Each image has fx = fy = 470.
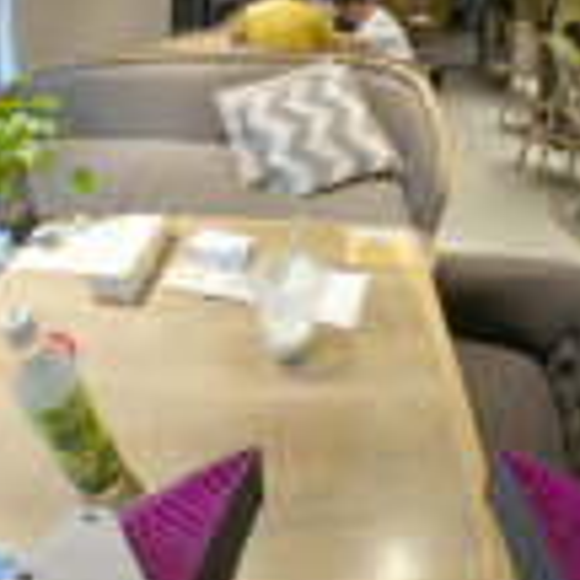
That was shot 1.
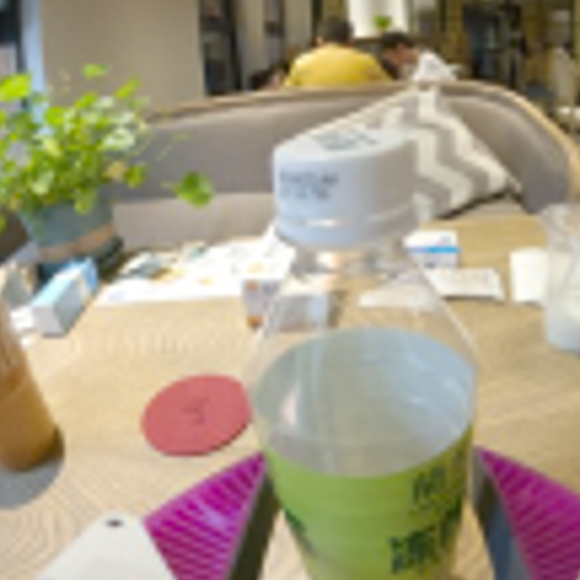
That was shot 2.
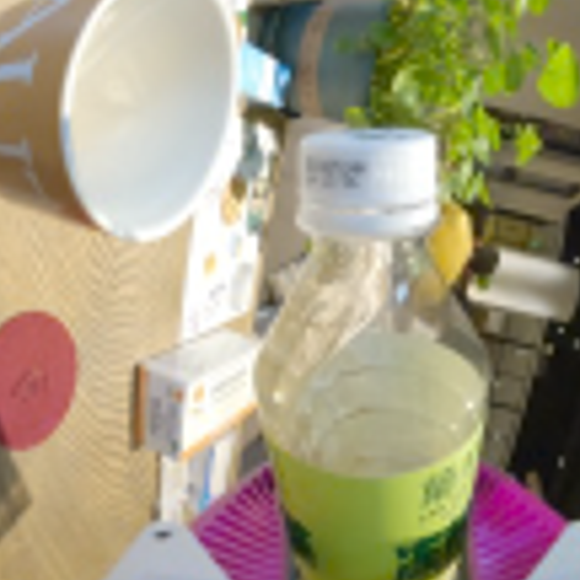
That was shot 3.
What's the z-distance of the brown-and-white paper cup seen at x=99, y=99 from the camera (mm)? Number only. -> 173
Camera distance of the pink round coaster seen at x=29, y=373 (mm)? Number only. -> 254
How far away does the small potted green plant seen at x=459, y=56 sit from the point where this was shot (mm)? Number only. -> 352
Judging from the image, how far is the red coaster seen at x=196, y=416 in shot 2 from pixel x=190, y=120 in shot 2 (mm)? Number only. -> 1360
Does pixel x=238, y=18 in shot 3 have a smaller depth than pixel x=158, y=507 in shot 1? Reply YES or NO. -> NO
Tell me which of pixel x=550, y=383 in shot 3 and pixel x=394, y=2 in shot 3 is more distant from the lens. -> pixel x=550, y=383 in shot 3
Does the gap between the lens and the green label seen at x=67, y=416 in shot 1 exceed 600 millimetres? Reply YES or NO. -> NO
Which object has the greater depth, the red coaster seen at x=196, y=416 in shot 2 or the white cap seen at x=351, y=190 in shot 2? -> red coaster
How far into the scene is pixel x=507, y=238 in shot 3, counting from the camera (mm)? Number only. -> 6016
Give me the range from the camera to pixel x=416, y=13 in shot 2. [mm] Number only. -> 5171
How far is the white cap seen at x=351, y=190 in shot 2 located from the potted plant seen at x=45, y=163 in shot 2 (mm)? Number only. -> 543
